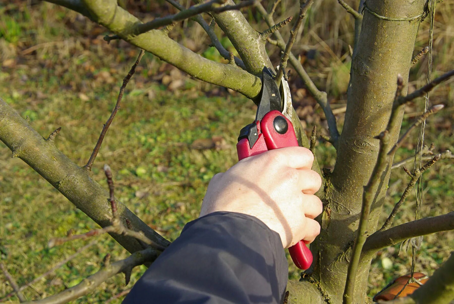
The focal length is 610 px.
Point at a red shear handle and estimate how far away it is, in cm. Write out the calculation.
Pixel: (270, 141)
Opposite edges: (265, 115), (303, 269)
Apparent size = √((303 - 265)² + (269 - 115)²) = 159 px
True size ≈ 15.0 cm
Depth = focal length · true size / apparent size = 610 · 15.0 / 159 = 57.5 cm
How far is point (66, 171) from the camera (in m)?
0.54
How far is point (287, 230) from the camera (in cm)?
53.3
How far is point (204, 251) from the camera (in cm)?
46.5
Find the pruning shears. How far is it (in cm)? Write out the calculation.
Pixel: (273, 137)
Opposite edges: (263, 68), (298, 267)
Apparent size = √((298 - 263)² + (267 - 68)²) = 202 px
True size ≈ 19.2 cm
Depth = focal length · true size / apparent size = 610 · 19.2 / 202 = 58.0 cm
